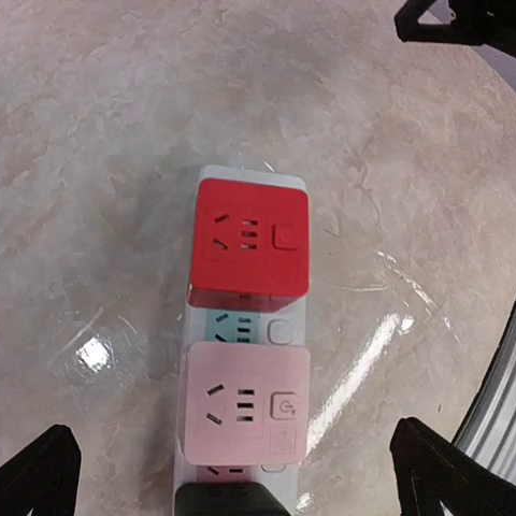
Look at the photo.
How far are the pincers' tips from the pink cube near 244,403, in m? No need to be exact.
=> 0.07 m.
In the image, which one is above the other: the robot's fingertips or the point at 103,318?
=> The point at 103,318.
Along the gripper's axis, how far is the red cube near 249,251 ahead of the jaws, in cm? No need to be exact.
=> 11 cm.
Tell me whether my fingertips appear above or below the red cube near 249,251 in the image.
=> Below.
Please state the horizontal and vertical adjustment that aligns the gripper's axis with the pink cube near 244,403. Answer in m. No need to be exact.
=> 0.01 m to the right, 0.05 m down.
